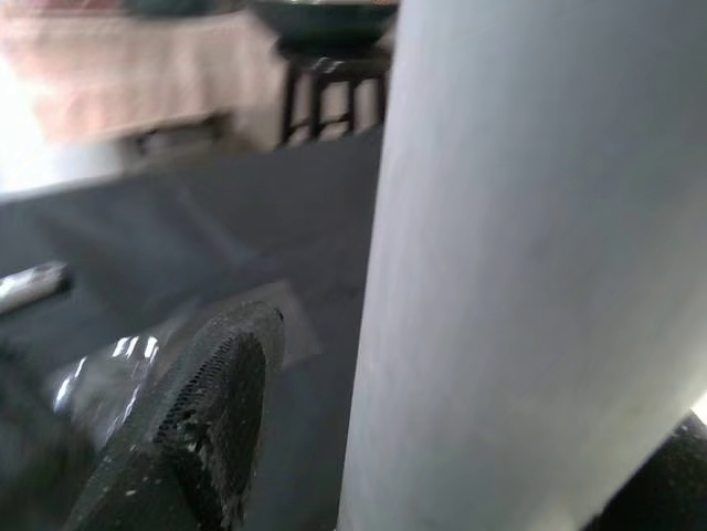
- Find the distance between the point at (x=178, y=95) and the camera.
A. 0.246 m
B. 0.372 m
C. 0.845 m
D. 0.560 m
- C
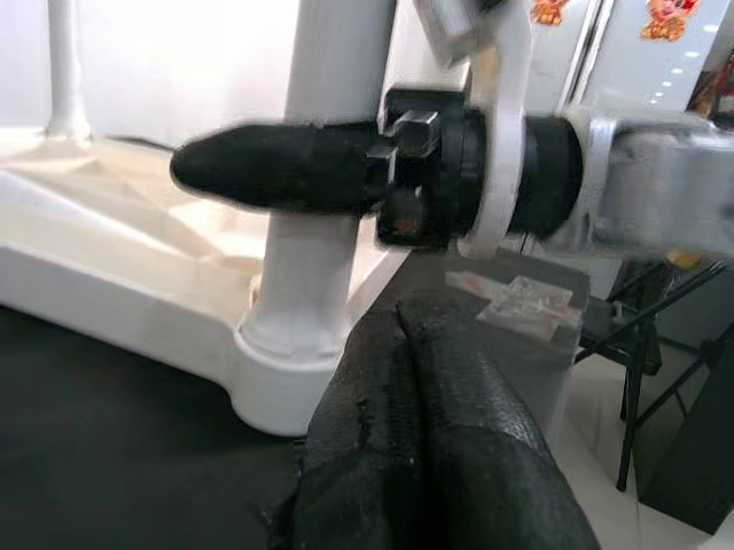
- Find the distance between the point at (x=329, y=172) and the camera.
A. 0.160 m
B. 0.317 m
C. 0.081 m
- A
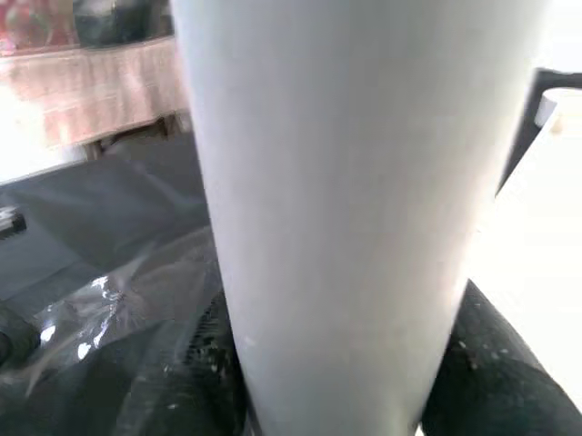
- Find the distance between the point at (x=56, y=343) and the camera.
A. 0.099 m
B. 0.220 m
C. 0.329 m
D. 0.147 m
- B
